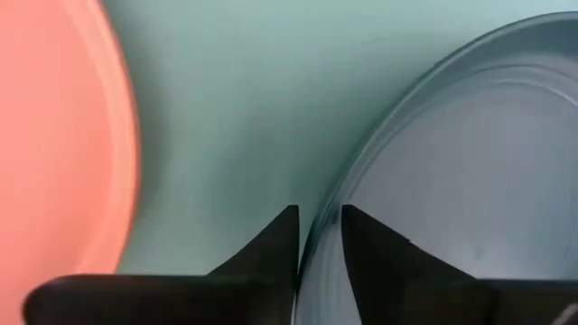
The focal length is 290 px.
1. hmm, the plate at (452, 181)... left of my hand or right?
The plate at (452, 181) lies to the gripper's right.
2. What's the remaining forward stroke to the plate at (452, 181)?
Depth-wise, along the approach, the plate at (452, 181) lies in front of the fingers by 0.021 meters.
